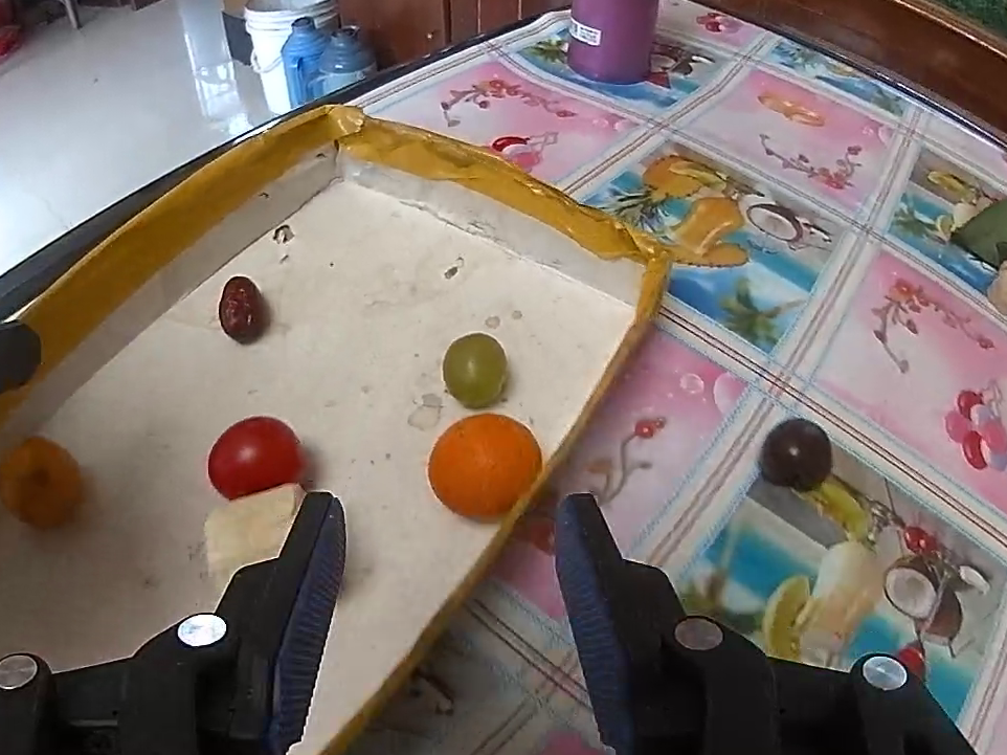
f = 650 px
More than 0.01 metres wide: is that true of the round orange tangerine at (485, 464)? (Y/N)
Y
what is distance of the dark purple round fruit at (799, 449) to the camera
0.196 metres, roughly.
